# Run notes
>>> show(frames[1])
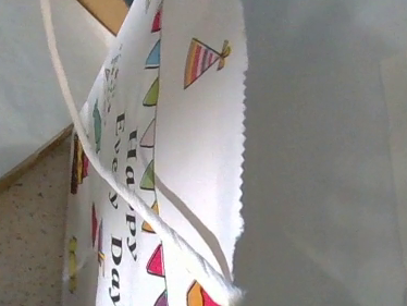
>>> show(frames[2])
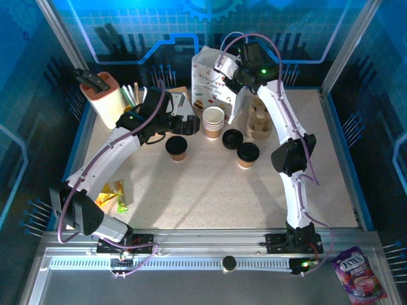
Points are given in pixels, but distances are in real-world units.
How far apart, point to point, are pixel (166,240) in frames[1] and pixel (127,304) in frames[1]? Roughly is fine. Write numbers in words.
Five centimetres.

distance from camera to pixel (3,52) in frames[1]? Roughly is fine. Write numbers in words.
Thirty-six centimetres.

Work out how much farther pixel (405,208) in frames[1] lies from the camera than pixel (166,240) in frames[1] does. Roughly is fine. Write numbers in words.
Nine centimetres.

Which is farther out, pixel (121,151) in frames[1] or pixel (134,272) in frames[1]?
Pixel (121,151) in frames[1].

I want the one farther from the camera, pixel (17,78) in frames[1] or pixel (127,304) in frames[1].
Pixel (17,78) in frames[1].

